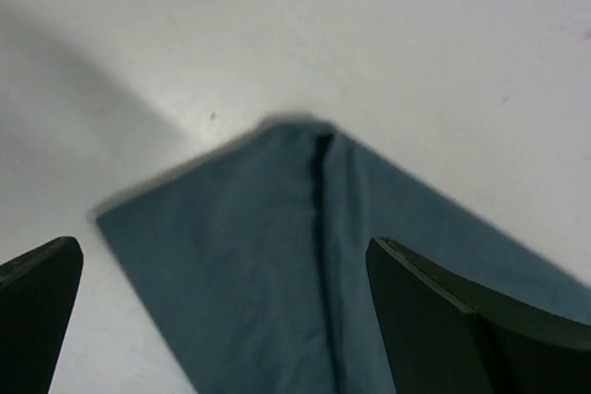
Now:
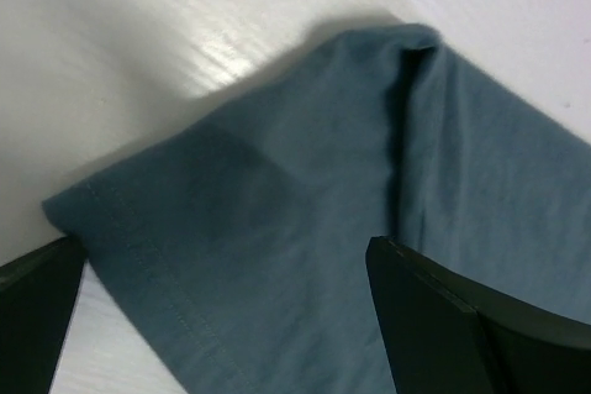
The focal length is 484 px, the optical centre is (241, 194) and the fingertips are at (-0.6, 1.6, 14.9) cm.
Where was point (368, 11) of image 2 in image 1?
[297, 109]
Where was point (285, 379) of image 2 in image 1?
[247, 362]
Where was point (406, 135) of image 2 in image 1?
[323, 190]
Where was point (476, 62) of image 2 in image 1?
[368, 144]
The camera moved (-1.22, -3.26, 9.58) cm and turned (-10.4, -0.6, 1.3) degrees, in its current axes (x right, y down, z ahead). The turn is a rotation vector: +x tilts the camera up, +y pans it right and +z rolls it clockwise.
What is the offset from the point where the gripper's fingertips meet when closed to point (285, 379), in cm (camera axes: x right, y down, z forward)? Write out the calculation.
Match in image 1: (247, 362)
Lens distortion: small
Without the rotation = (247, 362) rotated by (10.4, 0.6, -1.3) degrees = (254, 268)
Shift in y = 268 - 379 = -111 px
Pixels from centre = 268 - 194 = 74 px
Depth = (focal length * move down - pixels from centre * move ahead) / shift = (484 * (-3.26) - 74 * 9.58) / (-111) = (-1577.84 - 708.92) / (-111) = -2286.76 / (-111) = 20.6 cm
Right of the camera = (x - centre x) * depth / focal length = (285 - 241) * 20.6 / 484 = 1.9 cm
Down from the camera = (y - centre y) * depth / focal length = (379 - 194) * 20.6 / 484 = 7.9 cm
Offset = (right, down, depth) - fingertips = (1.9, 7.9, 20.6) - (-0.6, 1.6, 14.9) = (2.5, 6.3, 5.7) cm
Is that point where the fingertips would close? no
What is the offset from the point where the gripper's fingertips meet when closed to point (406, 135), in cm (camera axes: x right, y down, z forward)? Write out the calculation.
Match in image 1: (323, 190)
Lens distortion: small
Without the rotation = (323, 190) rotated by (10.4, 0.6, -1.3) degrees = (329, 99)
Shift in x = 329 - 406 = -77 px
Pixels from centre = 329 - 241 = 88 px
Depth = (focal length * move right - pixels from centre * move ahead) / shift = (484 * (-1.22) - 88 * 9.58) / (-77) = (-590.48 - 843.04) / (-77) = -1433.52 / (-77) = 18.6 cm
Right of the camera = (x - centre x) * depth / focal length = (406 - 241) * 18.6 / 484 = 6.3 cm
Down from the camera = (y - centre y) * depth / focal length = (135 - 194) * 18.6 / 484 = -2.3 cm
Offset = (right, down, depth) - fingertips = (6.3, -2.3, 18.6) - (-0.6, 1.6, 14.9) = (6.9, -3.9, 3.7) cm
Is that point where the fingertips would close? no
